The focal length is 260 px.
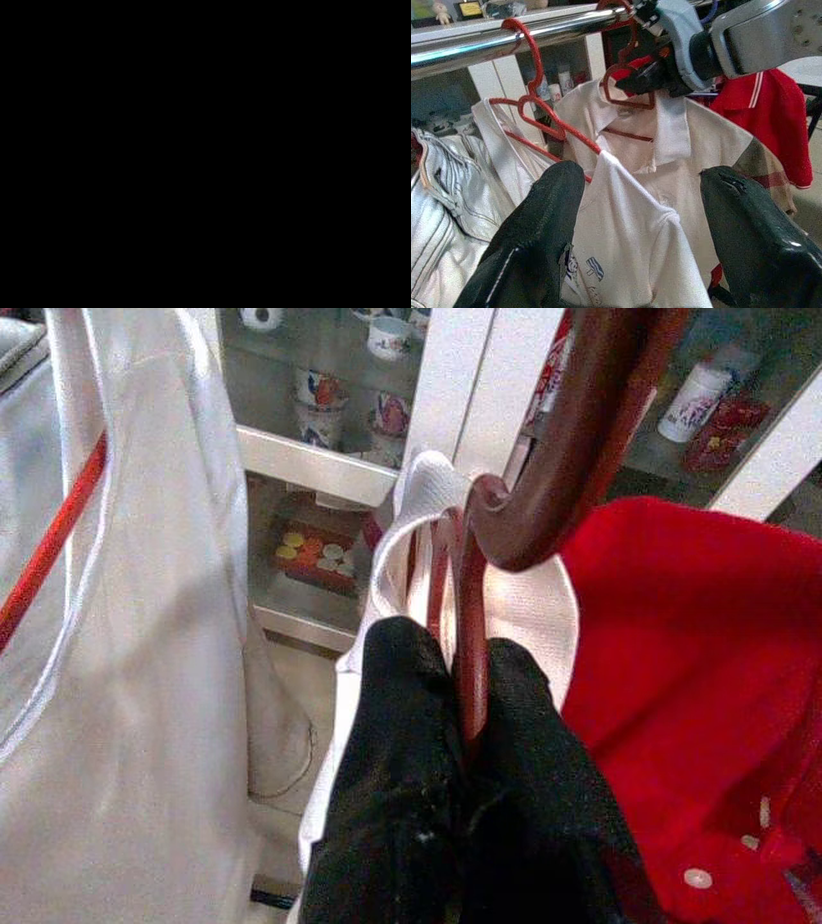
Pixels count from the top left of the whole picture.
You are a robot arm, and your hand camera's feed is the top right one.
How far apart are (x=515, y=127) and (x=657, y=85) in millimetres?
191

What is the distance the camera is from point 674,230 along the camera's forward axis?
0.214 meters

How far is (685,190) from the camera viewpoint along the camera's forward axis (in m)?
0.382

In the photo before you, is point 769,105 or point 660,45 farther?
point 769,105

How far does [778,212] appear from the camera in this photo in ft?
0.216

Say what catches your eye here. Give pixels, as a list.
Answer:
- red hanger (534, 103)

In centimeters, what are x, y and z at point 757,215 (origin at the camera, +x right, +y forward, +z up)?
(3.5, 6.5, -1.5)

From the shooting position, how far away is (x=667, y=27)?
0.237 meters

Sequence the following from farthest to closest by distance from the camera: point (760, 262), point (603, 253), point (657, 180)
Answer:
point (657, 180) → point (603, 253) → point (760, 262)

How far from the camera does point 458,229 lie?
0.208 meters

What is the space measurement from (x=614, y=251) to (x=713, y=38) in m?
0.229

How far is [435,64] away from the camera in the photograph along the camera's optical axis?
20.0 cm

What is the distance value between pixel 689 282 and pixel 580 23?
26.7 cm

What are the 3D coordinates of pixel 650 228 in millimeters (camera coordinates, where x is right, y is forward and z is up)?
(28, 228, -64)

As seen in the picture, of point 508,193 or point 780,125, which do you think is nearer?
point 508,193

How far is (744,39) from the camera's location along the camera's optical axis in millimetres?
211

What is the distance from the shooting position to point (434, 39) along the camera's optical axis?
7.10 inches

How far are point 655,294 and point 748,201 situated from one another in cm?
22.3
